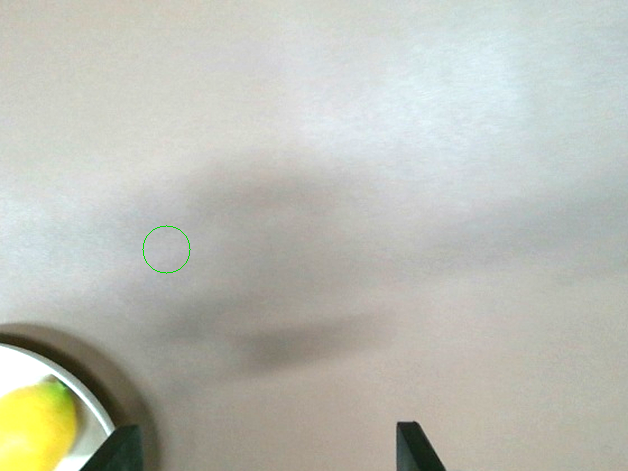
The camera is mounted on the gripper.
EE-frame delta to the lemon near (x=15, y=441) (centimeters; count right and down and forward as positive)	(-17.5, +6.6, +11.3)
